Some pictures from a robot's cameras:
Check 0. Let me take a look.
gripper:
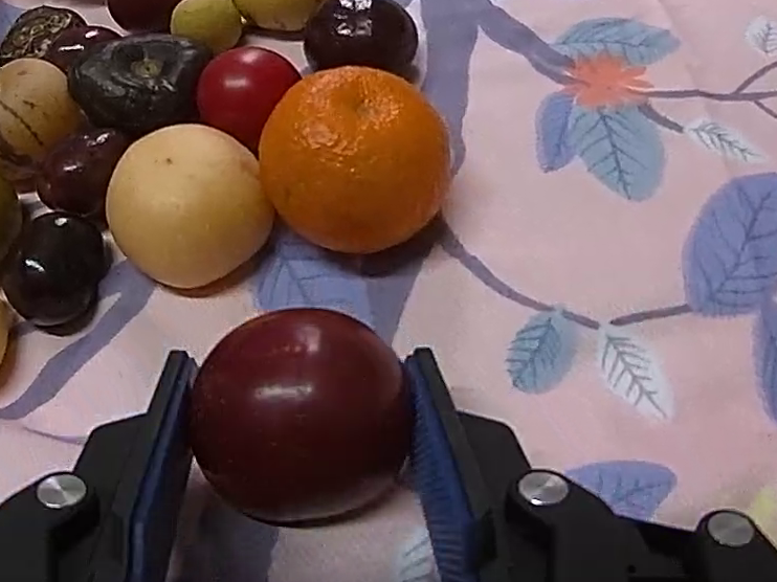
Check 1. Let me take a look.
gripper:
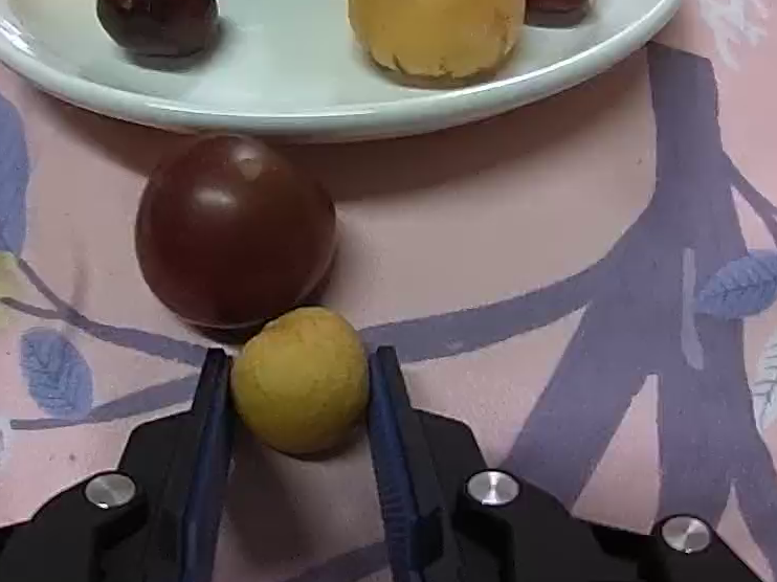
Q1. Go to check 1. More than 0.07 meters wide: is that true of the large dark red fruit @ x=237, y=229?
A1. Nope.

